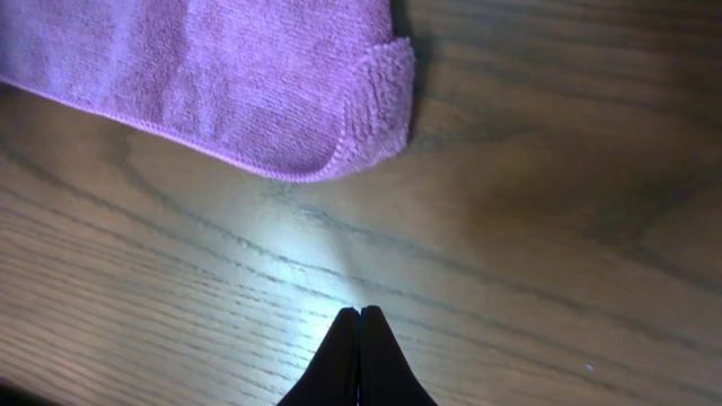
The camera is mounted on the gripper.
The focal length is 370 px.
How much extra distance from the camera does the spot at column 371, row 26 have compared with the spot at column 398, row 361? No need to be exact. -> 85 millimetres.
How far is the spot at column 490, row 138 away from the spot at column 398, row 361? No need to be exact. -> 109 millimetres.
Work out how far the spot at column 575, row 326 is from the camera's viewpoint. No need to be exact. -> 146 millimetres.
what depth is the spot at column 510, row 217 at
No need to be exact. -> 149 millimetres.
distance camera the spot at column 490, row 138
No need to be exact. -> 148 millimetres.
Camera-to-spot at column 457, row 374 range? No need to be exact. -> 159 millimetres.
Is the spot at column 552, row 94 at less than 80 millimetres from the camera? -> No.
